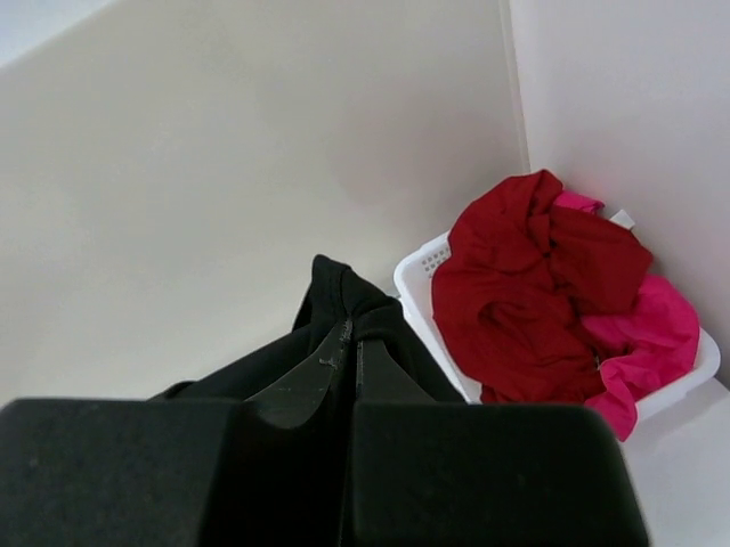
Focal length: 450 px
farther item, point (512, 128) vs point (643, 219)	point (512, 128)
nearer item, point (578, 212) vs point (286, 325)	point (578, 212)
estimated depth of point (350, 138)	589 mm
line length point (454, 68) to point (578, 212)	252 mm
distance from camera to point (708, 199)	446 mm
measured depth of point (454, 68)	582 mm
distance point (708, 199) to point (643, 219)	106 mm
